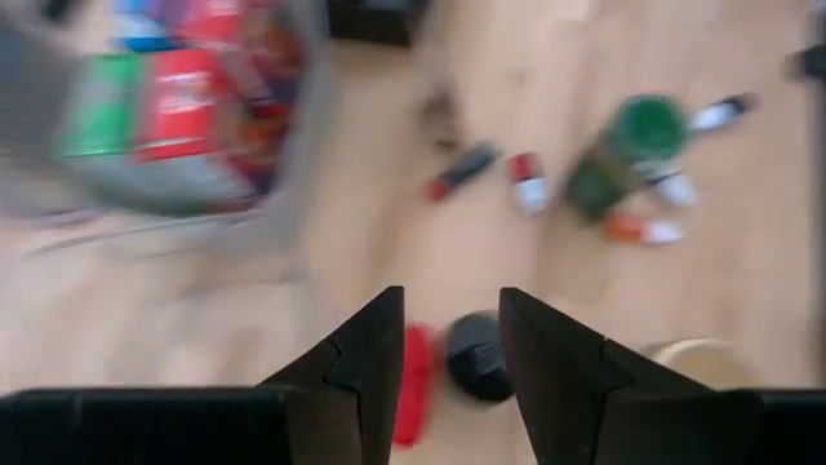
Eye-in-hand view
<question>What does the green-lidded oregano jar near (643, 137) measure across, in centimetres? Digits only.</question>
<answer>3.6</answer>
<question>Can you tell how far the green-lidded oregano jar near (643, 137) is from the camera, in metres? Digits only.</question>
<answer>0.241</answer>
